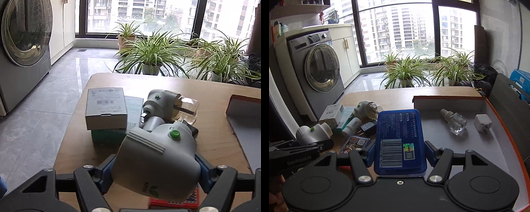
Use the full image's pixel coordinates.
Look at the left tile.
**Depth to the spot at pixel column 60, row 29, please. (in centimetres) Return JSON.**
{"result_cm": 139.9}

**The spot at pixel column 236, row 153 or the wooden table near column 210, row 95, farther from camera? Return JSON.**
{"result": "wooden table near column 210, row 95"}

**If I'm looking through this camera, how far away is the red card pack near column 174, row 201? (in centimetres) Return JSON.**
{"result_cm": 10.9}

**Let me know the depth of the orange-rimmed box lid near column 249, row 101. (in centimetres) Return JSON.**
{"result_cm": 32.4}

**Compared with the green box near column 107, row 137, is the grey-white plug-in mosquito-repellent heater near column 156, row 159 closer to the camera? Return JSON.**
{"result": true}

